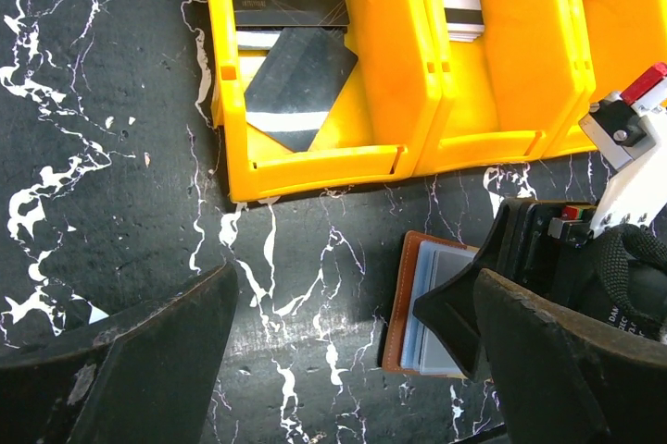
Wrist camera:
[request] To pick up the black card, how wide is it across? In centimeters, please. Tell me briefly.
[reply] About 5.4 cm, judging by the image.
